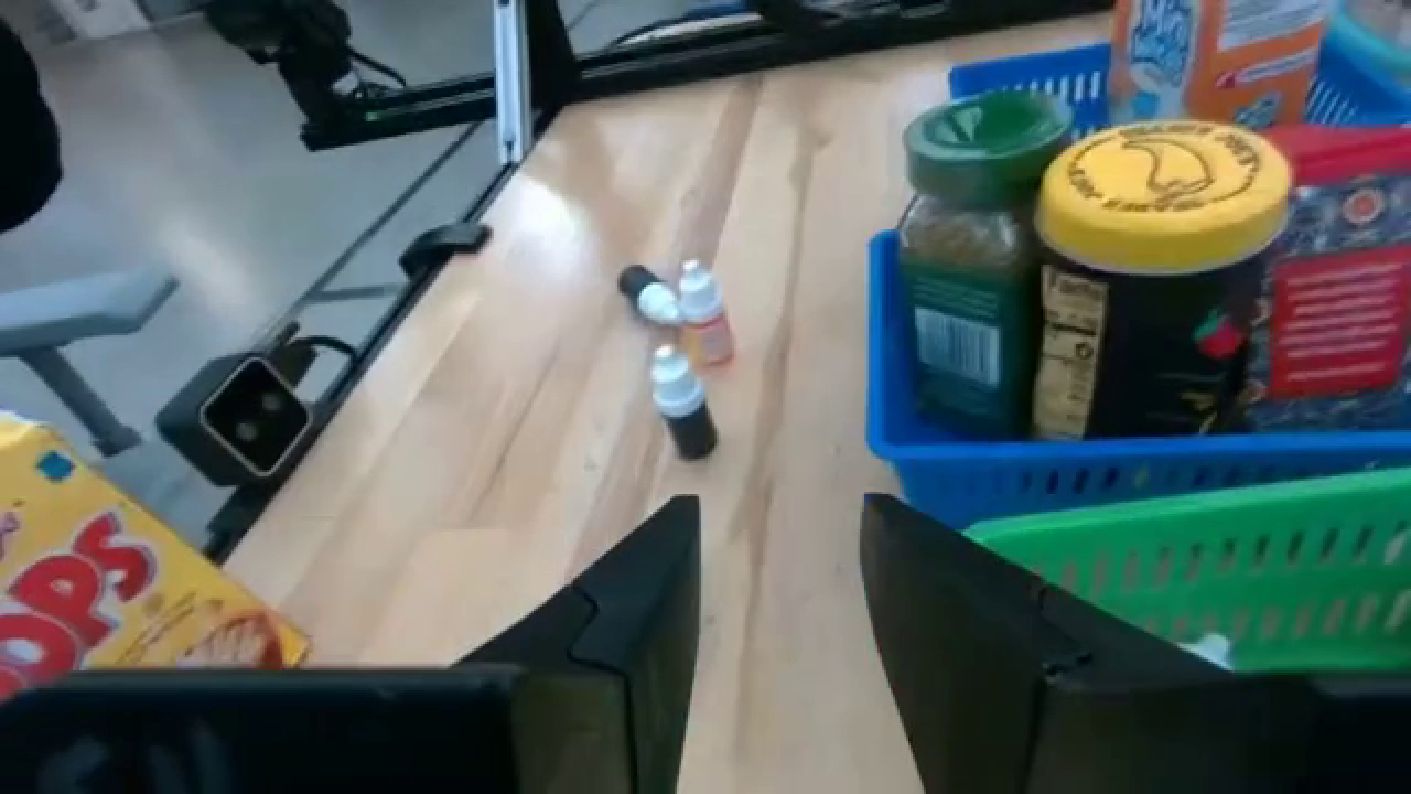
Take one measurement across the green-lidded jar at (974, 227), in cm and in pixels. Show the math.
Physical size ≈ 10.6 cm
Edges: (946, 425), (994, 94)
Size in the image = sqrt((994 - 946)^2 + (425 - 94)^2) = 334 px
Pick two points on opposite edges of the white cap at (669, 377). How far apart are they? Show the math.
Physical size ≈ 2.5 cm
Edges: (656, 351), (687, 412)
Size in the image = sqrt((687 - 656)^2 + (412 - 351)^2) = 68 px
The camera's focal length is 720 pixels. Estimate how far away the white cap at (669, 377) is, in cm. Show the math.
Depth = focal length * physical size / size in the image = 720 * 2.5 / 68 = 26.5 cm
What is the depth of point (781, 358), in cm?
31.5
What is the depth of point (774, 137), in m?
0.485
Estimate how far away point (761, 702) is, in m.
0.205
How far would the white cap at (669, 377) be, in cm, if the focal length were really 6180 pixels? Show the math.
Depth = focal length * physical size / size in the image = 6180 * 2.5 / 68 = 227.2 cm
